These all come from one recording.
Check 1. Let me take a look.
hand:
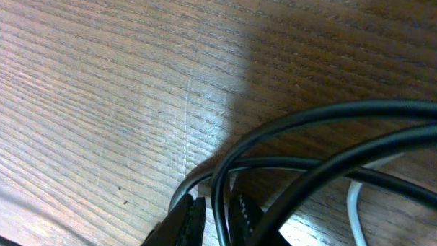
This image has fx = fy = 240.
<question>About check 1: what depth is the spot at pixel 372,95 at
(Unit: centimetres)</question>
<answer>7</answer>
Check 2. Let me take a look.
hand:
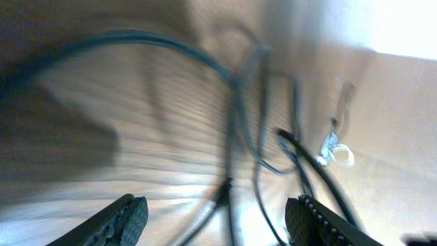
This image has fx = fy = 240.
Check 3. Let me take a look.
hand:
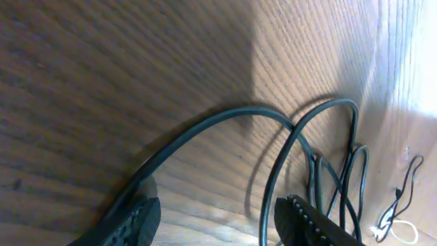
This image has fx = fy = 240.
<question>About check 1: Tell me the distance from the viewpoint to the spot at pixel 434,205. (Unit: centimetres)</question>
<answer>7</answer>
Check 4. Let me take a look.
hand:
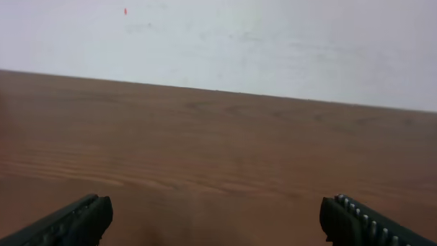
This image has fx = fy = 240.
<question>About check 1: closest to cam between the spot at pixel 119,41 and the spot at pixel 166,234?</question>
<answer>spot at pixel 166,234</answer>
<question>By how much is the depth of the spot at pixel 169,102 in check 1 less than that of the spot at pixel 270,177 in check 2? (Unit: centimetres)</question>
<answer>24</answer>
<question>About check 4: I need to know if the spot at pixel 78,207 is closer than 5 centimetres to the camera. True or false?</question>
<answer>False.</answer>
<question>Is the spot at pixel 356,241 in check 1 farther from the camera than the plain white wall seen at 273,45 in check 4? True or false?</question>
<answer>False.</answer>
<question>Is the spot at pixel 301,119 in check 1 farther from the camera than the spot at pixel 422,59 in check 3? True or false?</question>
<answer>False.</answer>
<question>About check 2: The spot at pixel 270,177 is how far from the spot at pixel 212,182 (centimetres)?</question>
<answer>16</answer>
